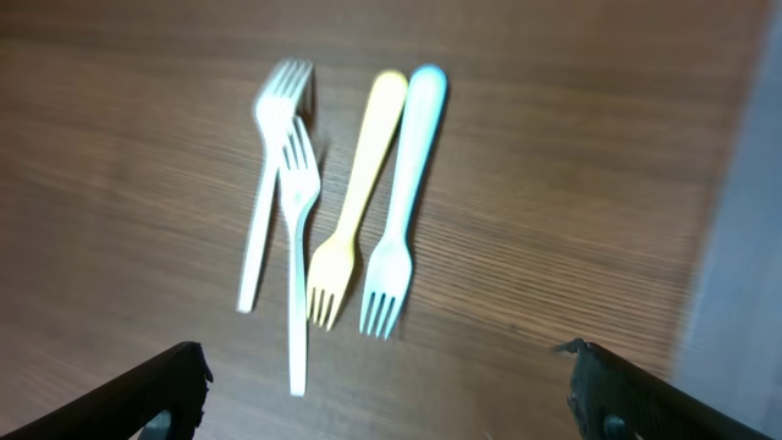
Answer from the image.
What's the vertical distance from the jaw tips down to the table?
137 mm

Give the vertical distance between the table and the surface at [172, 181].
0 mm

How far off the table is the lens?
232 mm

